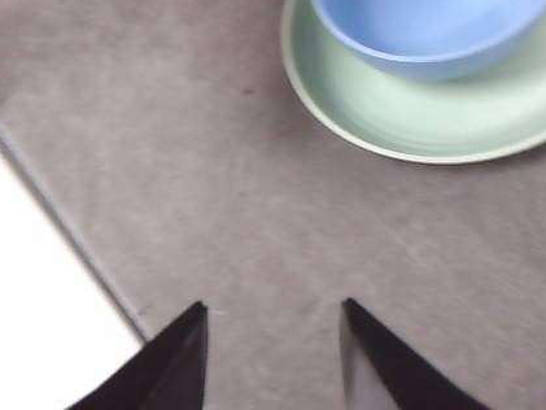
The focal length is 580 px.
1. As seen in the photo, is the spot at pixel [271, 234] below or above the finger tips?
The spot at pixel [271, 234] appears above the finger tips in the photo.
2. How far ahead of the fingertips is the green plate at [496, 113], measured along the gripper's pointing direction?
Around 215 mm to go.
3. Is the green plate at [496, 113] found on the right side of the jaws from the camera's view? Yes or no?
Yes
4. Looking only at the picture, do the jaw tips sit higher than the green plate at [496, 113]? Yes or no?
No.
